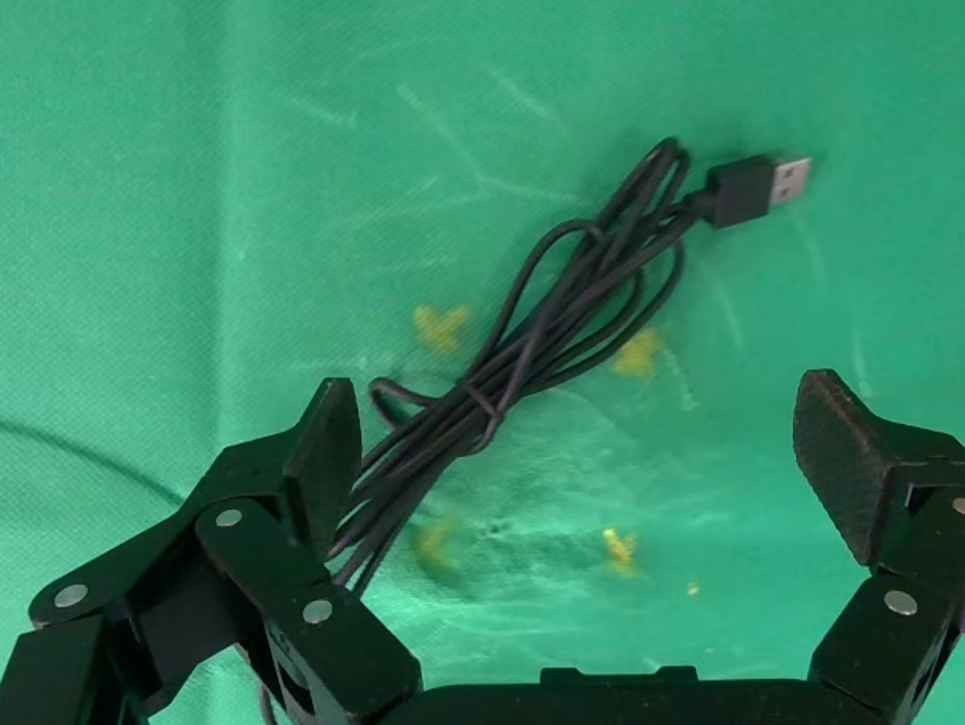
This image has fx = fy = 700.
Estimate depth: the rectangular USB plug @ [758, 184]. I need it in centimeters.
18.3
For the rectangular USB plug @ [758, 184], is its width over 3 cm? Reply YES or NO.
NO
